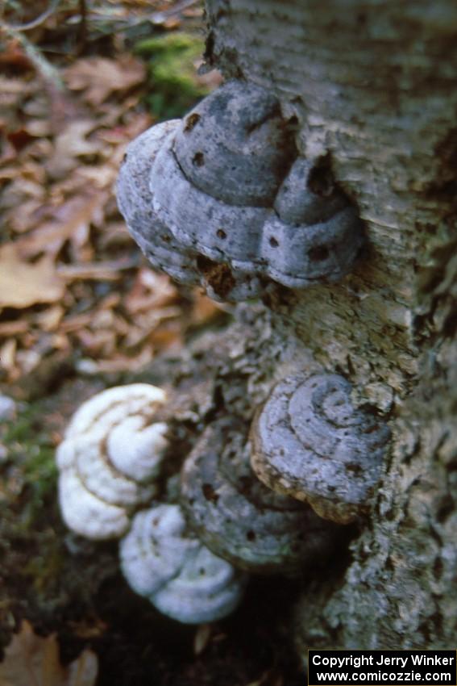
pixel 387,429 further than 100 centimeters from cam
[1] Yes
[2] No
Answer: [2] No
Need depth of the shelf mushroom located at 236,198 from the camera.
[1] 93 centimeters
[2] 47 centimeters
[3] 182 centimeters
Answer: [2] 47 centimeters
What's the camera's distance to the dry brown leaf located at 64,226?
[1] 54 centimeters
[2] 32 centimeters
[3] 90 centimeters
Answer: [3] 90 centimeters
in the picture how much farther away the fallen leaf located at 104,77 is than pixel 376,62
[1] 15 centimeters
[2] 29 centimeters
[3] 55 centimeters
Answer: [3] 55 centimeters
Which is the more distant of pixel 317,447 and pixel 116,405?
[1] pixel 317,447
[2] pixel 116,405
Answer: [2] pixel 116,405
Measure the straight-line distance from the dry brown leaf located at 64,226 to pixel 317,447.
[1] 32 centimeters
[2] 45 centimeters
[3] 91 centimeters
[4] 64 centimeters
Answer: [2] 45 centimeters
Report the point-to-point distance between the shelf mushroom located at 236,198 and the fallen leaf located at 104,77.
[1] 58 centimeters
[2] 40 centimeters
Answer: [1] 58 centimeters
